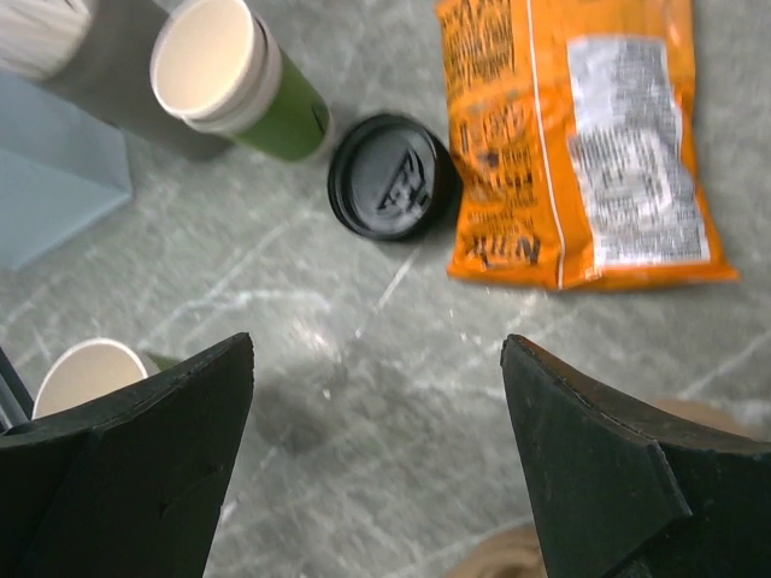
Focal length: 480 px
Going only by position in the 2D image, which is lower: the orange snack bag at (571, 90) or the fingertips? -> In the 2D image, the fingertips appear lower than the orange snack bag at (571, 90).
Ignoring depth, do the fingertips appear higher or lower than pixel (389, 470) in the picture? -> In the picture, the fingertips appear higher than pixel (389, 470).
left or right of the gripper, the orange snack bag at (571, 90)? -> Going by the photo, right.
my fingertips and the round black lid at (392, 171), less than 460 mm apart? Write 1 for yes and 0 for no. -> 1
